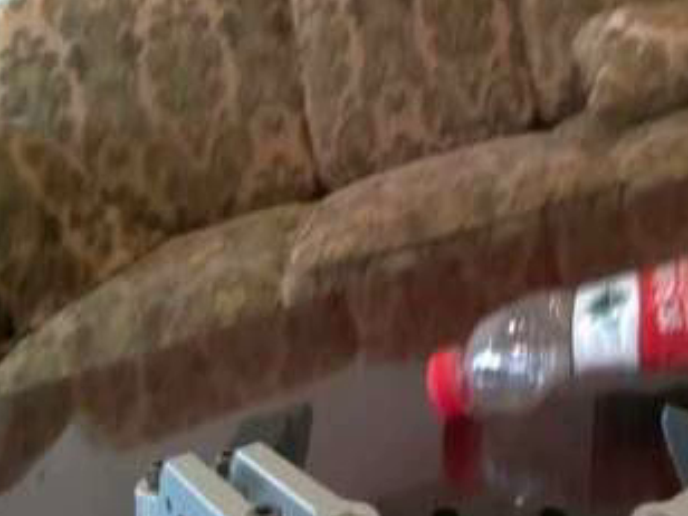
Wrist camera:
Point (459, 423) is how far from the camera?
0.466 m
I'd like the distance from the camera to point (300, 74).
1.743 m
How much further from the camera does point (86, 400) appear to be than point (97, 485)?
0.176 m
